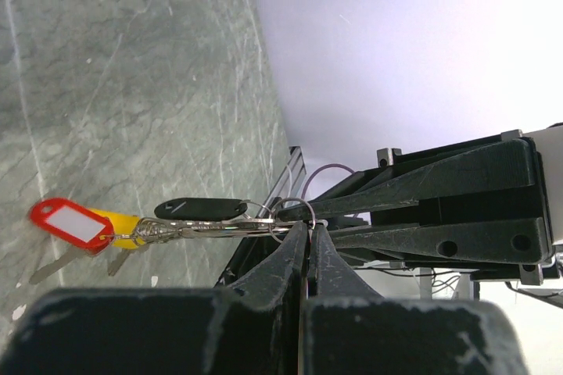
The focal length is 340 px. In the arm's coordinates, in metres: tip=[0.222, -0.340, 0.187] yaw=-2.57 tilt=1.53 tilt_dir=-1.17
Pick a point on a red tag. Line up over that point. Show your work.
Red tag: at (65, 219)
Going straight down, the gripper lands at: (7, 253)
Error right in the picture ≈ 0.011 m
Error up in the picture ≈ 0.024 m
Picture right, in the arm's axes = (cos(yaw), sin(yaw)) = (cos(-2.57), sin(-2.57)) = (-0.841, -0.541)
Picture up, in the arm's axes = (-sin(yaw), cos(yaw)) = (0.541, -0.841)
Move = error right · picture right + error up · picture up = 0.011 · (-0.841, -0.541) + 0.024 · (0.541, -0.841) = (0.004, -0.026) m
New position = tip + move = (0.222, -0.340) + (0.004, -0.026) = (0.226, -0.366) m
Length of the move = √(0.004² + (-0.026)²) = 0.026 m
Lined up before moving (within 0.02 m)? 0.026 ≥ 0.02, so no
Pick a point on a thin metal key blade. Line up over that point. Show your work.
Thin metal key blade: at (74, 253)
Going straight down, the gripper lands at: (7, 253)
Error right in the picture ≈ 0.037 m
Error up in the picture ≈ 0.012 m
Picture right, in the arm's axes = (cos(yaw), sin(yaw)) = (cos(-2.57), sin(-2.57)) = (-0.841, -0.541)
Picture up, in the arm's axes = (-sin(yaw), cos(yaw)) = (0.541, -0.841)
Move = error right · picture right + error up · picture up = 0.037 · (-0.841, -0.541) + 0.012 · (0.541, -0.841) = (-0.025, -0.030) m
New position = tip + move = (0.222, -0.340) + (-0.025, -0.030) = (0.197, -0.370) m
Length of the move = √((-0.025)² + (-0.030)²) = 0.039 m
Lined up before moving (within 0.02 m)? 0.039 ≥ 0.02, so no
